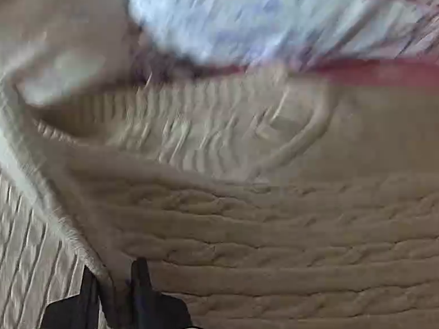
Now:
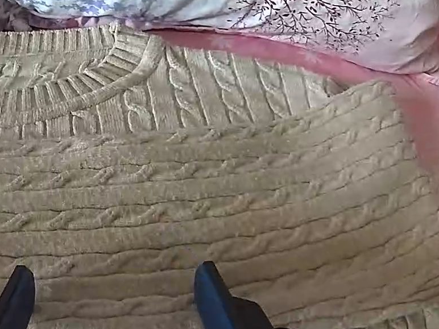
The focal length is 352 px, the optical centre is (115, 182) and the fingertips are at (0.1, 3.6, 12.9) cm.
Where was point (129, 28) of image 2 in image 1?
[294, 69]
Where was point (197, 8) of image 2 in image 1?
[361, 40]
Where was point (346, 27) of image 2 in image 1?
out of view
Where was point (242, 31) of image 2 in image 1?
[408, 58]
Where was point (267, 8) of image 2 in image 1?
[431, 31]
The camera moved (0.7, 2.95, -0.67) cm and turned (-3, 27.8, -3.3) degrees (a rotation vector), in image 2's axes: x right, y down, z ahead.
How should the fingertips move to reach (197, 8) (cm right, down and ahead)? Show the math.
Same point in image 1: (361, 40)
Lens distortion: large, but it mostly cancels out here
Corrected for the turn = (361, 40) rotated by (3, -27.8, 3.3) degrees = (168, 54)
Shift in y = 54 - 8 = 46 px
Pixels from centre = 54 - 182 = -128 px
Depth = (focal length * move down - pixels from centre * move ahead) / shift = (352 * 2.95 - (-128) * (-0.67)) / 46 = (1038.4 - 85.76) / 46 = 952.64 / 46 = 20.7 cm
Right of the camera ≈ 5.4 cm
Down from the camera ≈ -11.5 cm
Offset = (right, down, depth) - fingertips = (5.4, -11.5, 20.7) - (0.1, 3.6, 12.9) = (5.3, -15.1, 7.8) cm
Between the fingers? no
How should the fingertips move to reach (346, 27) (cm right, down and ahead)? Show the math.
Same point in image 1: out of view, so can't triangulate
Estimated depth ≈ 19.0 cm
Right of the camera ≈ 16.2 cm
Down from the camera ≈ -10.9 cm
Offset = (right, down, depth) - fingertips = (16.2, -10.9, 19.0) - (0.1, 3.6, 12.9) = (16.1, -14.5, 6.1) cm
Between the fingers? no
